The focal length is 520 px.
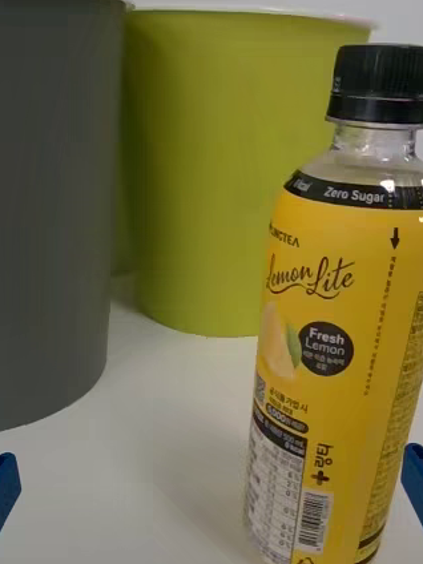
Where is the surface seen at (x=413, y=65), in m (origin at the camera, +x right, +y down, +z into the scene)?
(0.057, -0.061, 0.152)

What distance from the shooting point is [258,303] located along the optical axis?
40.7cm

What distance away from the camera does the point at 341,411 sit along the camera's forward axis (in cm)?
17.6

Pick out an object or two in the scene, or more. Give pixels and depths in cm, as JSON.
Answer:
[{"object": "bottle", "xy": [342, 353], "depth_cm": 16.8}]

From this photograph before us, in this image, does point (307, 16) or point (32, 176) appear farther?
point (307, 16)

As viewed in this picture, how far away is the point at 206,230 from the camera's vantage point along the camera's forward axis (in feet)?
1.248

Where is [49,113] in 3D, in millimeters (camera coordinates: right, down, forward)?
(-75, -78, 248)

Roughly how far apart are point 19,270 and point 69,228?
0.035m

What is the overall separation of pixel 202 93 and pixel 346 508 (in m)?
0.258

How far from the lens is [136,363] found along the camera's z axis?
37.7cm

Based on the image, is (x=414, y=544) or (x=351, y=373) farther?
(x=414, y=544)

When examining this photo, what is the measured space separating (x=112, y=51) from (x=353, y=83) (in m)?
0.163

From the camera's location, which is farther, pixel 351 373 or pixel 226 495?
pixel 226 495

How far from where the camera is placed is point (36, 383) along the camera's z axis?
30.3 cm

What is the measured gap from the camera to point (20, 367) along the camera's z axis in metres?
0.292

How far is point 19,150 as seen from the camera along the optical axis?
24.5 centimetres

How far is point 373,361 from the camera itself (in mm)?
168
